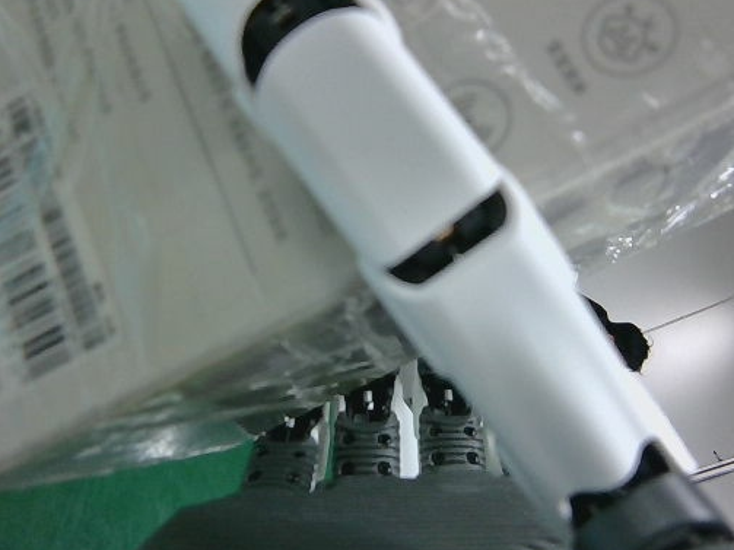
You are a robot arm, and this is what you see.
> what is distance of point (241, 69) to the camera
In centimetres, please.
7.6 cm
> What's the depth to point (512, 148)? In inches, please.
3.2 in
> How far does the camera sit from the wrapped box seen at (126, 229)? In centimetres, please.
9.3 cm
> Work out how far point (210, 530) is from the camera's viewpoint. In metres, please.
0.108 m
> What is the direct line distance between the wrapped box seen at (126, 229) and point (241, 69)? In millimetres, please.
31 mm
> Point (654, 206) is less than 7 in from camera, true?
Yes
